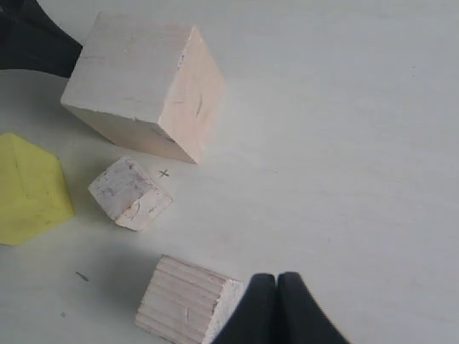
What distance separates the big pale block at [136, 81] from the small block at [128, 195]? Answer in a sentence. The distance from the big pale block at [136, 81] to the small block at [128, 195] is 8.4 cm.
What gripper opening do I need for the small block at [128, 195]? Answer in a sentence. The breadth of the small block at [128, 195] is about 5.3 cm.
Find the real distance, not the image one, between the small dark cross at [163, 174] and the table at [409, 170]. Answer in a sentence. The actual distance between the small dark cross and the table is close to 20.1 cm.
